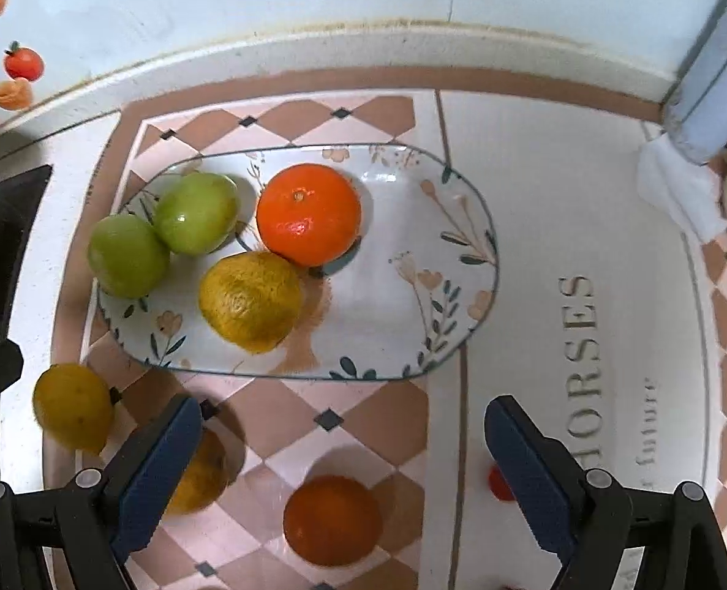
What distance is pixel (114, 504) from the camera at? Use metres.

0.058 m

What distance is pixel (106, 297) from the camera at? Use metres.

0.226 m

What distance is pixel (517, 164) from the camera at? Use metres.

0.270 m

